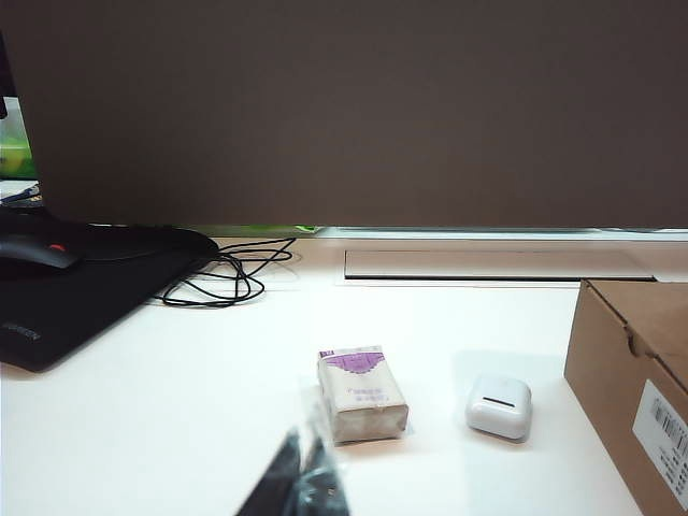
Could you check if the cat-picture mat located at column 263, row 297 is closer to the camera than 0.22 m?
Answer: Not in the image
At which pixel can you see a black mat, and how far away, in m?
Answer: column 75, row 291, 0.523 m
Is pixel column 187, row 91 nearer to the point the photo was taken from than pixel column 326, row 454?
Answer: No
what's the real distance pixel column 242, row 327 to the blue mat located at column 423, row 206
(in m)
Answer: Not in this picture
